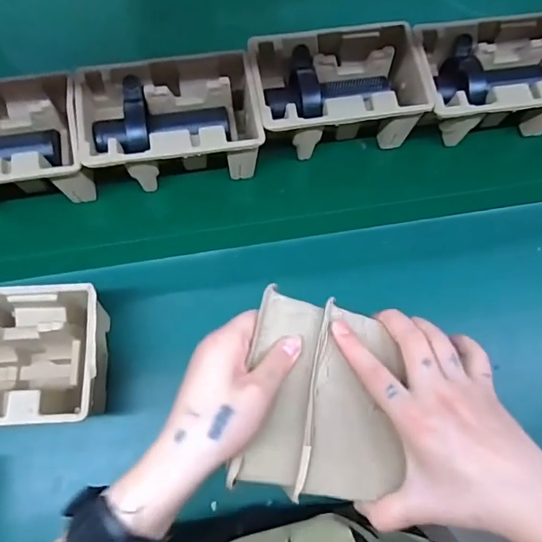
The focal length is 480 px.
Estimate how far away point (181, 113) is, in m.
0.594
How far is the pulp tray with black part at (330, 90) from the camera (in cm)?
66.6
